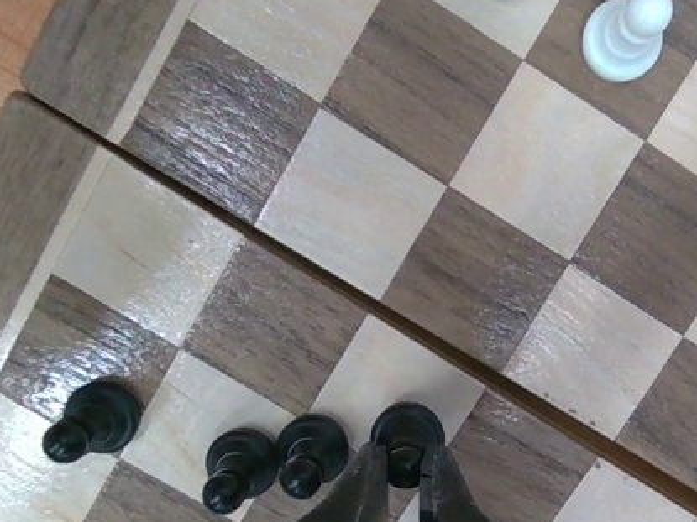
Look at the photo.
Looking through the camera, the black pawn at 94,430 is about 0.15 meters away.
